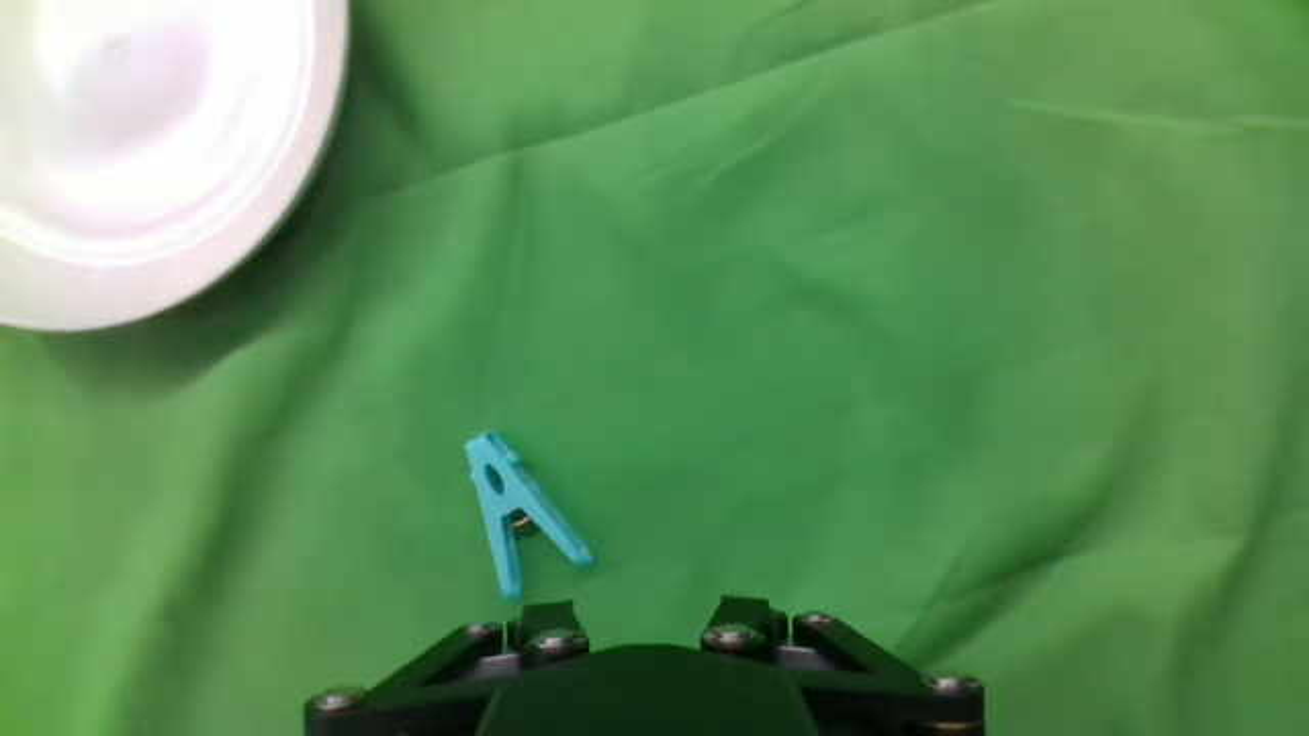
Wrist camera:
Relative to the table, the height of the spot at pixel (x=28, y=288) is 0.6 in.
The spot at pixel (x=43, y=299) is 0.7 in above the table.
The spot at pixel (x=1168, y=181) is 0.0 in above the table.
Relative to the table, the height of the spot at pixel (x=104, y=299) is 0.7 in.
